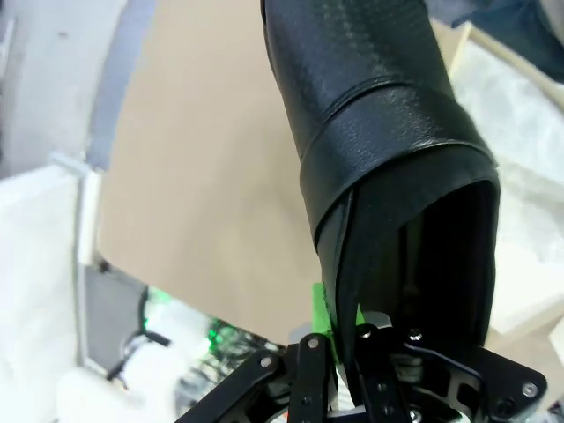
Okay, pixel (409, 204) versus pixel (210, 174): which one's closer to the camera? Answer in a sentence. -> Between pixel (409, 204) and pixel (210, 174), the lens is nearest to pixel (409, 204).
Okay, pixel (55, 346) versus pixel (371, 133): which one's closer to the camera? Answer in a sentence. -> Between pixel (55, 346) and pixel (371, 133), the lens is nearest to pixel (371, 133).
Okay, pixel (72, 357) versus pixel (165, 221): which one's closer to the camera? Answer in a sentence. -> Between pixel (72, 357) and pixel (165, 221), the lens is nearest to pixel (165, 221).
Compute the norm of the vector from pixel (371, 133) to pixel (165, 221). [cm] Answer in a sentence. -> The real-world distance between pixel (371, 133) and pixel (165, 221) is approximately 49.9 centimeters.
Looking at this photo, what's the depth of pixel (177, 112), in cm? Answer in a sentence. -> The image puts pixel (177, 112) at a depth of 45.7 centimeters.
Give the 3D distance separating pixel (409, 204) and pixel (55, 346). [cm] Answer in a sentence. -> Taking depth into account, pixel (409, 204) and pixel (55, 346) are 247.4 centimeters apart.
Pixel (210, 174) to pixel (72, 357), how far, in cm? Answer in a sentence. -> The vector from pixel (210, 174) to pixel (72, 357) has a length of 245.2 centimeters.
